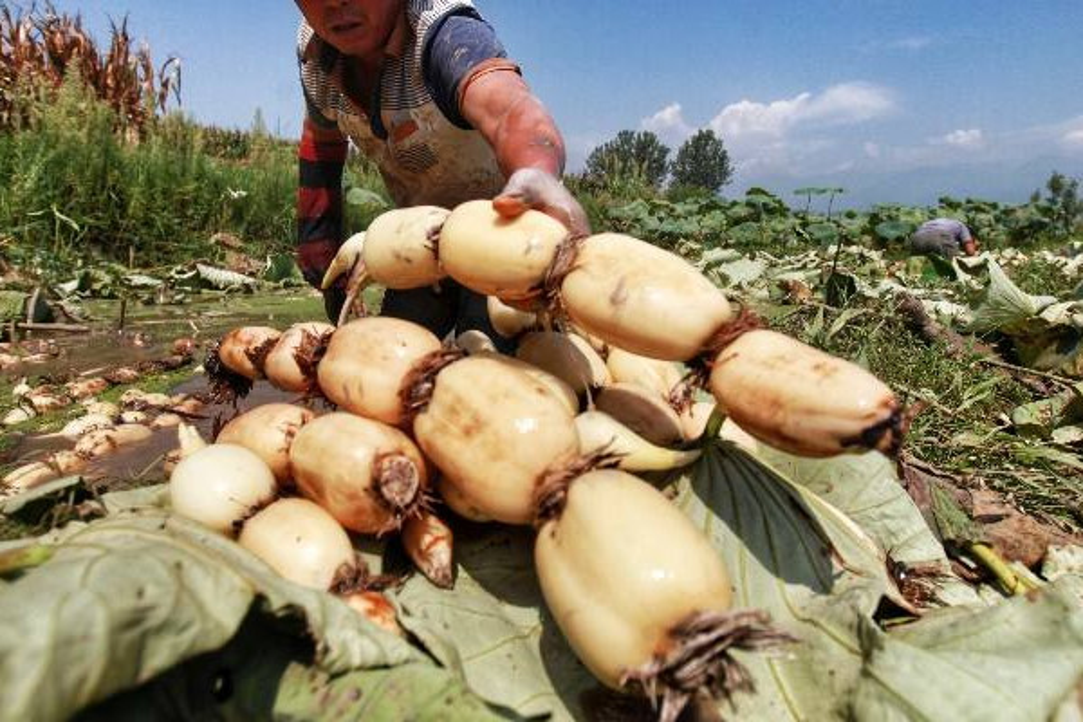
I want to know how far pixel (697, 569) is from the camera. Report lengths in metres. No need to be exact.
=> 0.79 metres or so.
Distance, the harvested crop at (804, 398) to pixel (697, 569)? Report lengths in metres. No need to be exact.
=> Roughly 0.15 metres.
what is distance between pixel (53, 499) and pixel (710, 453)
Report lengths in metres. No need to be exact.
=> That's roughly 0.56 metres.
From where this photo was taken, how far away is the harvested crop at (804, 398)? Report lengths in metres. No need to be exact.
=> The harvested crop at (804, 398) sits about 0.83 metres away.
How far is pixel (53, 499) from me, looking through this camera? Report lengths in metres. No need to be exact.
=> About 0.95 metres from the camera.
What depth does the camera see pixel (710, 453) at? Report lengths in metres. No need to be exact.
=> Roughly 0.95 metres from the viewpoint.
